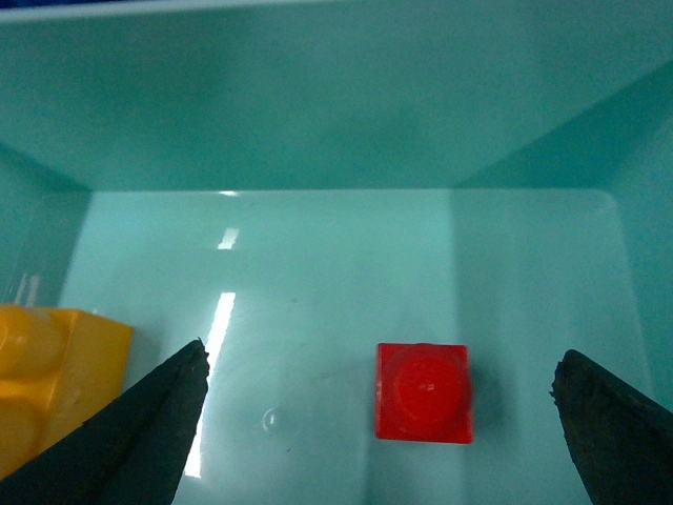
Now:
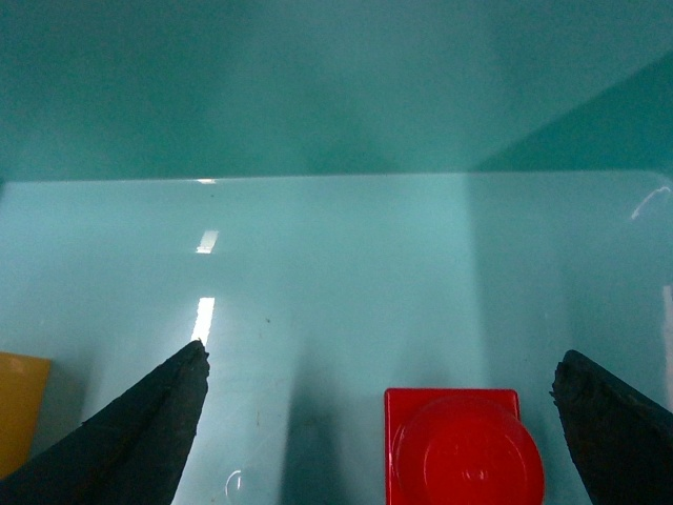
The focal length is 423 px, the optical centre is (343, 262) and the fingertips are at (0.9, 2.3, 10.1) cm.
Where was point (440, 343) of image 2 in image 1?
[426, 318]
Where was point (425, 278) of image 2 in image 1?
[414, 270]
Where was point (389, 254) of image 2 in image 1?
[386, 251]
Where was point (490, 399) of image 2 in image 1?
[448, 350]
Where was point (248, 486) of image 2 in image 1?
[279, 420]
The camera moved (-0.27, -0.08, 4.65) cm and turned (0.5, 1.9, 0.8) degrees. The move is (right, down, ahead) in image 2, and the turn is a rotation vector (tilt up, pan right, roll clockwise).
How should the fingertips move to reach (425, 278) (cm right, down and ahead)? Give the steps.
Match in image 1: (414, 270)
Lens distortion: small
Without the rotation = (414, 270) rotated by (-0.5, -1.9, -0.8) degrees = (400, 273)
Shift in x = 400 - 425 = -25 px
Pixels from centre = 400 - 343 = 57 px
Depth = (focal length × move right - pixels from centre × move ahead) / shift = (423 × (-0.27) - 57 × 4.65) / (-25) = (-114.21 - 265.05) / (-25) = -379.26 / (-25) = 15.2 cm
Right of the camera = (x - centre x) × depth / focal length = (425 - 343) × 15.2 / 423 = 2.9 cm
Down from the camera = (y - centre y) × depth / focal length = (278 - 262) × 15.2 / 423 = 0.6 cm
From the fingertips = (right, down, depth) - fingertips = (2.9, 0.6, 15.2) - (0.9, 2.3, 10.1) = (2.0, -1.7, 5.1) cm
Between the fingers? no
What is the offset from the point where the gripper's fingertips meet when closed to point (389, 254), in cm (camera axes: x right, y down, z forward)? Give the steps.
Match in image 1: (386, 251)
Lens distortion: small
Without the rotation = (386, 251) rotated by (-0.5, -1.9, -0.8) degrees = (372, 254)
Shift in x = 372 - 389 = -17 px
Pixels from centre = 372 - 343 = 29 px
Depth = (focal length × move right - pixels from centre × move ahead) / shift = (423 × (-0.27) - 29 × 4.65) / (-17) = (-114.21 - 134.85) / (-17) = -249.06 / (-17) = 14.7 cm
Right of the camera = (x - centre x) × depth / focal length = (389 - 343) × 14.7 / 423 = 1.6 cm
Down from the camera = (y - centre y) × depth / focal length = (254 - 262) × 14.7 / 423 = -0.3 cm
From the fingertips = (right, down, depth) - fingertips = (1.6, -0.3, 14.7) - (0.9, 2.3, 10.1) = (0.7, -2.6, 4.6) cm
Between the fingers? no
